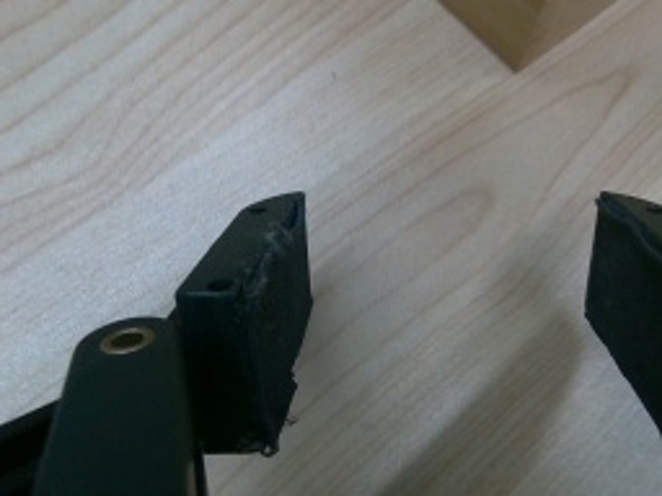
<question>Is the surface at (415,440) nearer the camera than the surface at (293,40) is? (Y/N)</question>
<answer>Y</answer>
